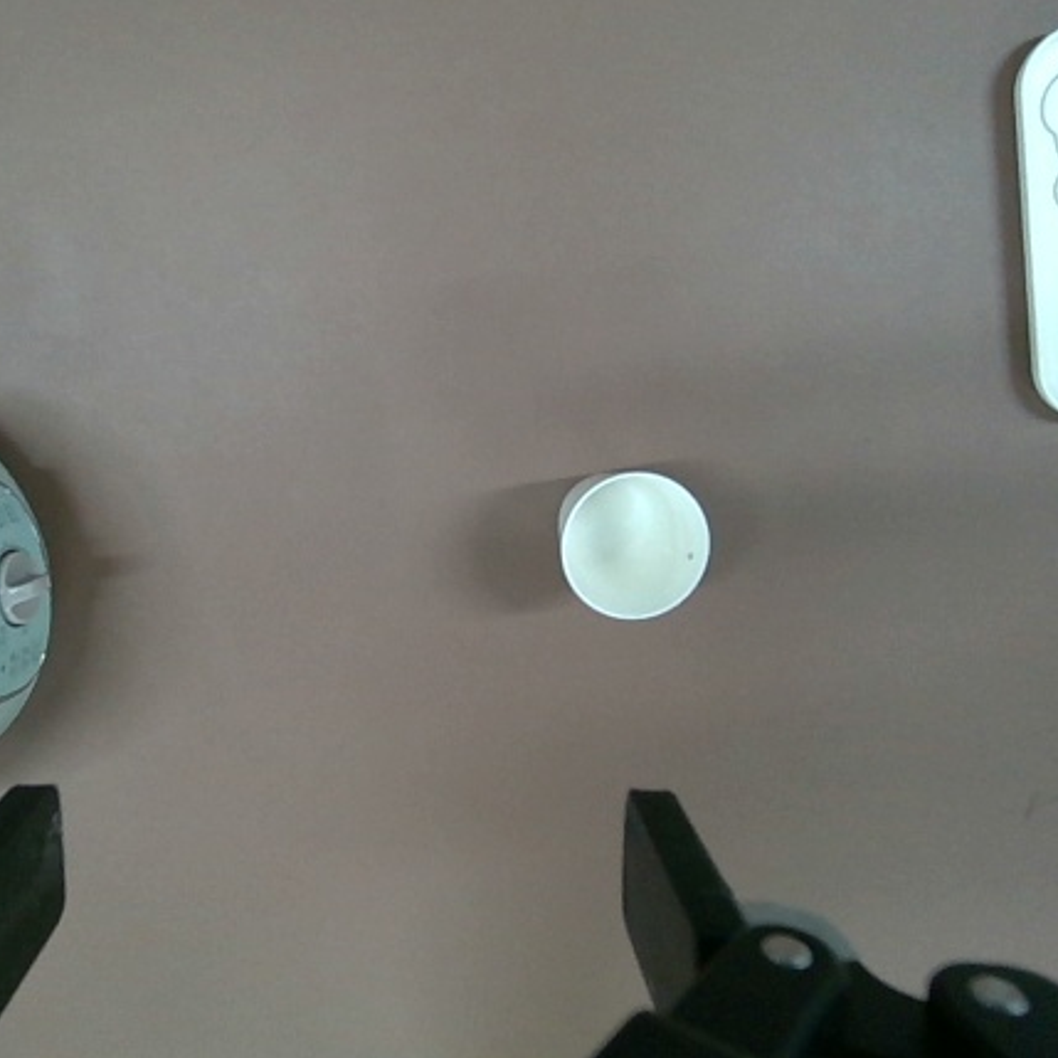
With the gripper opened to 5cm, will the cup fit between the fingers? Write 1 for yes and 0 for no. 0
Camera-to-cup range (centimetres)? Just the number. 49.2
